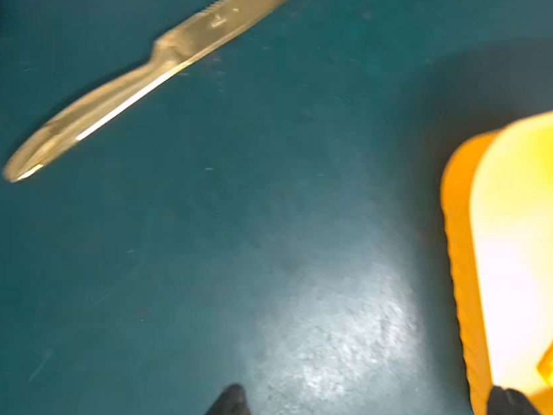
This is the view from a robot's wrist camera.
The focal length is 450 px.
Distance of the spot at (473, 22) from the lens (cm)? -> 29.5 cm
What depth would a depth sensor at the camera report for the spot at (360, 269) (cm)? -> 31.1 cm
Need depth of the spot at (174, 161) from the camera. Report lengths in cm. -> 28.9 cm
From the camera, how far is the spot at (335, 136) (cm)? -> 29.7 cm
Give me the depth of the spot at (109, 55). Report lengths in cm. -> 27.8 cm
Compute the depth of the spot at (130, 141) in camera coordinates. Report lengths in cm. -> 28.5 cm
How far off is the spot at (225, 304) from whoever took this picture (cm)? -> 30.4 cm
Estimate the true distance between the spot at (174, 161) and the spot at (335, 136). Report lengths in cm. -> 10.0 cm
